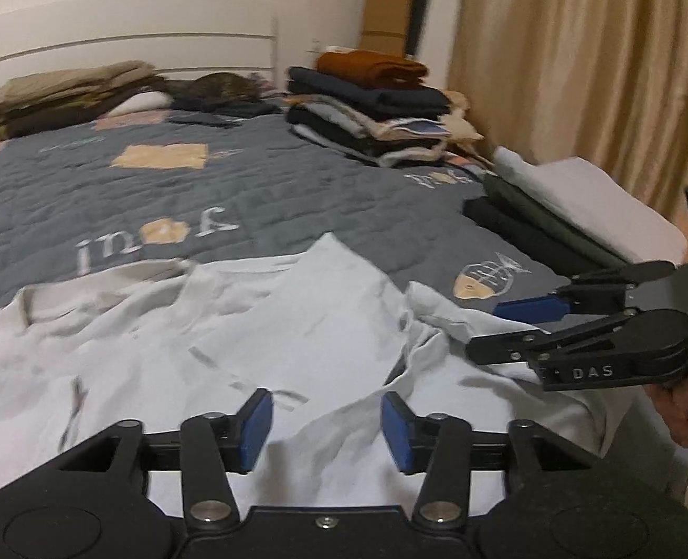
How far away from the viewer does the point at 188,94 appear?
1286 mm

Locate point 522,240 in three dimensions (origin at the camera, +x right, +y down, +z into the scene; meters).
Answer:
(0.257, -0.058, 0.525)

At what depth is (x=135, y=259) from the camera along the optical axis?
0.370m

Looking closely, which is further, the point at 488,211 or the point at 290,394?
the point at 488,211

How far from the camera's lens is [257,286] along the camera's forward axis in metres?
0.346

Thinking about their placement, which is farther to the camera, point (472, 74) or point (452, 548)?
point (472, 74)

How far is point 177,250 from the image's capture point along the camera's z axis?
1.304 feet

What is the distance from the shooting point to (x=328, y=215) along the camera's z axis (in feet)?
1.723

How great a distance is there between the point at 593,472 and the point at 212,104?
135.8 cm

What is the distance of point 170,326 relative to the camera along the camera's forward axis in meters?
0.278

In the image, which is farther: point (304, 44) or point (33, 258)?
point (304, 44)

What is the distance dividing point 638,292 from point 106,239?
1.642ft

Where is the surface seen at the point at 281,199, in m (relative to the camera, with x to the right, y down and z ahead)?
(-0.089, -0.115, 0.551)

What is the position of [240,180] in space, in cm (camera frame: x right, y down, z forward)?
(-16.4, -15.9, 60.0)

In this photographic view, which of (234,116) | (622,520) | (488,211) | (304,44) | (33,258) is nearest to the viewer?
(622,520)

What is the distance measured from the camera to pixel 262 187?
22.86 inches

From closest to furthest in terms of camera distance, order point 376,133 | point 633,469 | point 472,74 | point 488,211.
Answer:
1. point 633,469
2. point 488,211
3. point 376,133
4. point 472,74

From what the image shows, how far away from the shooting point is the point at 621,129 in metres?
1.093

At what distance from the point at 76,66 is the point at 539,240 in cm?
164.0

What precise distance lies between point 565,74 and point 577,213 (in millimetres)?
1158

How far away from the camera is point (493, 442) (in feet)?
0.296

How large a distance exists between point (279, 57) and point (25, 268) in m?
1.800

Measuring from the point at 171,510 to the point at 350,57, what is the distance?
89.8 cm
